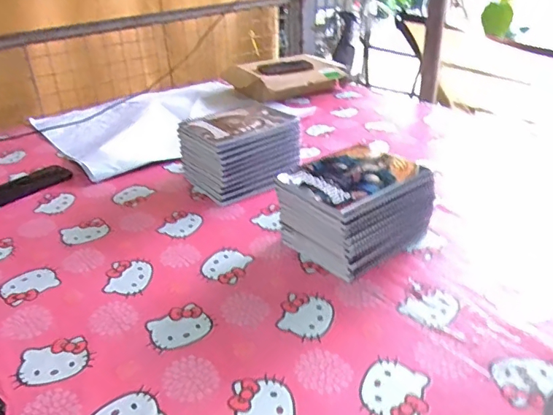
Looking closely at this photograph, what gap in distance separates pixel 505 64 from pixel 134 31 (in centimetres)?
130.4

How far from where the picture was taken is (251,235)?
84.1 cm

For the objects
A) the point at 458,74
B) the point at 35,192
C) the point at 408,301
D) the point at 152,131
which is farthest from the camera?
the point at 458,74

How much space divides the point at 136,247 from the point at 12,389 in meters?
0.304

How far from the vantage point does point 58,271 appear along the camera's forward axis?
784mm

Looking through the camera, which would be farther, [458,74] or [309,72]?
[458,74]

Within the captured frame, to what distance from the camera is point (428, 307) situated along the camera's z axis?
672 mm

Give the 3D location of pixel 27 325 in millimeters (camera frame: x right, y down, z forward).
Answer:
(-332, 157, 661)

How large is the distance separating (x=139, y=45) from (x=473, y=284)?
1273 millimetres

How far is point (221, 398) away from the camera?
55.0cm

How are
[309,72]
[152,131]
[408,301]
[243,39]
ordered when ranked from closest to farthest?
[408,301] < [152,131] < [309,72] < [243,39]

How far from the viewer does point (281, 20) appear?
204.1 centimetres

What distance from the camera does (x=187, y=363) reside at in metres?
0.598

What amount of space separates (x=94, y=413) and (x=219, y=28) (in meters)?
1.398

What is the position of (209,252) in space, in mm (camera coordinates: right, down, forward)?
(-108, 73, 802)

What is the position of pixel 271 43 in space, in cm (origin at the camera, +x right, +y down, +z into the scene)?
(-1.8, -63.9, 193.4)

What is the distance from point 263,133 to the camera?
952 millimetres

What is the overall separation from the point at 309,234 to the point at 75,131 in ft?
2.675

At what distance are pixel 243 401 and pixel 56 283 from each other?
1.262ft

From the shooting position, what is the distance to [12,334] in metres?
0.653

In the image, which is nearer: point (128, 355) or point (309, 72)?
point (128, 355)

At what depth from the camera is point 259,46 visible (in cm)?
183.3
